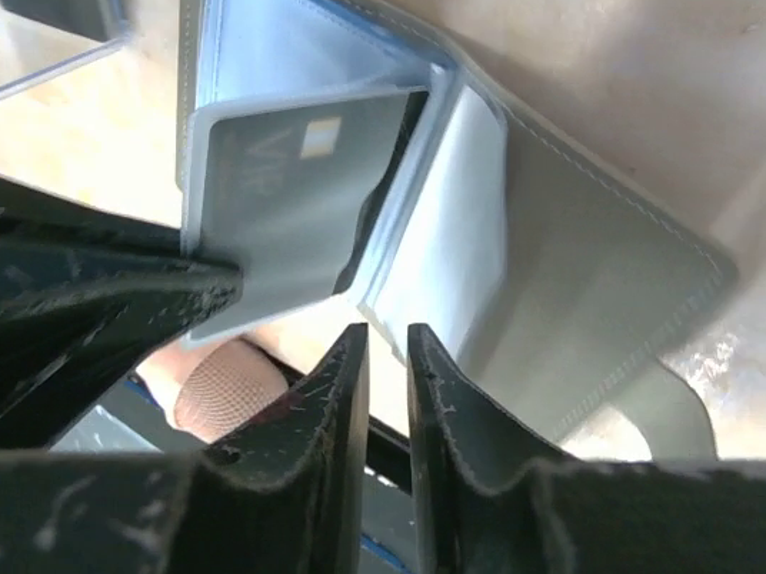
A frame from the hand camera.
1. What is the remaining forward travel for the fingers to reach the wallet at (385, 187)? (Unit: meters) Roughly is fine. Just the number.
0.04
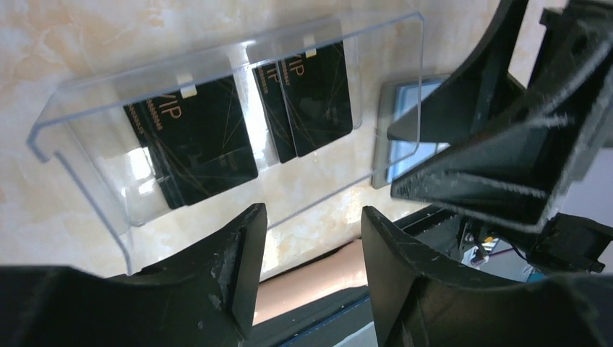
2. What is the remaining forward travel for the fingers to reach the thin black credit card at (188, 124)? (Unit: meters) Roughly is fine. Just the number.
0.07
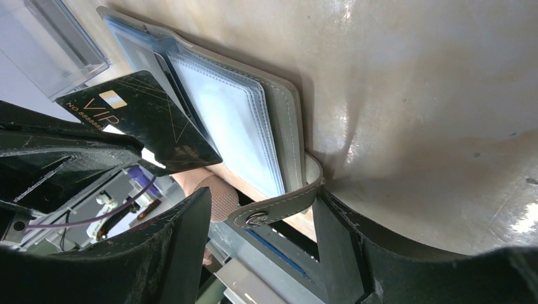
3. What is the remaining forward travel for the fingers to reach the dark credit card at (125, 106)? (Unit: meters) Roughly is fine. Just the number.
0.04
